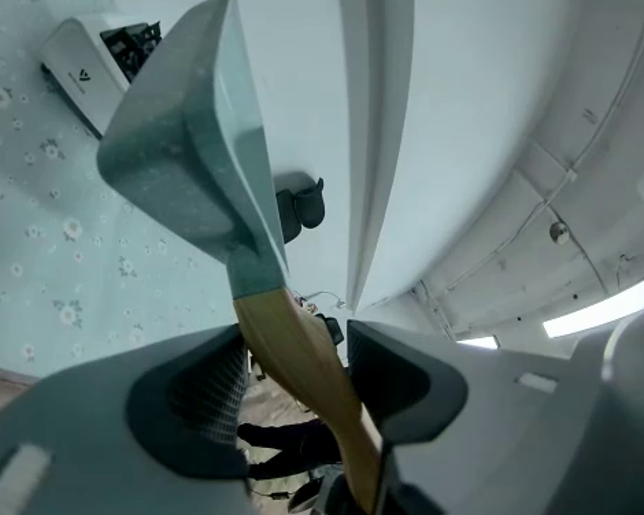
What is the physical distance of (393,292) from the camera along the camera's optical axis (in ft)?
12.199

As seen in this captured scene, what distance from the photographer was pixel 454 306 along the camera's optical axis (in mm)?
3385

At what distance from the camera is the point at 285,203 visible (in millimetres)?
795

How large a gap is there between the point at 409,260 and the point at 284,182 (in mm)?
1861

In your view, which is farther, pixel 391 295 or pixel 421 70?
pixel 391 295

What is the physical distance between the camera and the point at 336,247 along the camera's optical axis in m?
1.637

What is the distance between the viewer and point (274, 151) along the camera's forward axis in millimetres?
711

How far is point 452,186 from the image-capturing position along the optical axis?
1.240 metres

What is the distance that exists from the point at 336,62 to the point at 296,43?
0.152 meters

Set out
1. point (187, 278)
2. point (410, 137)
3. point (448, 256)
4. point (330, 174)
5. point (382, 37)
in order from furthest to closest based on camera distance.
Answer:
point (448, 256) → point (330, 174) → point (410, 137) → point (382, 37) → point (187, 278)

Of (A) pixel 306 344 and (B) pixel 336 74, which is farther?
(B) pixel 336 74

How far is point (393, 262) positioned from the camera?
6.820 feet

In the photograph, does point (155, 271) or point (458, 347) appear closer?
point (458, 347)

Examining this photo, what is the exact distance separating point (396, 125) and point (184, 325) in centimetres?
89.7

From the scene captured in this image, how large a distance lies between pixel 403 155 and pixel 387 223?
1.753 feet

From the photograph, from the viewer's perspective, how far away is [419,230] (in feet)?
5.405

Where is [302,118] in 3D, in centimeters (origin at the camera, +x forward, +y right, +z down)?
(63.2, -6.2, -49.5)

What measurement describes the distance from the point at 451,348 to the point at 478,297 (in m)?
3.643

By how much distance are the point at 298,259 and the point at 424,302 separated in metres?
3.535

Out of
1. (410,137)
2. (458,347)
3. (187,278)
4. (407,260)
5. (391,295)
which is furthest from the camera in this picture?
(391,295)

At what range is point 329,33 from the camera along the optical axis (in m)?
0.401

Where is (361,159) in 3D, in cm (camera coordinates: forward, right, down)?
(92.7, 19.9, -46.9)

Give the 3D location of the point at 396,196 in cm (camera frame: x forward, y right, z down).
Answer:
(105.0, 40.4, -31.5)
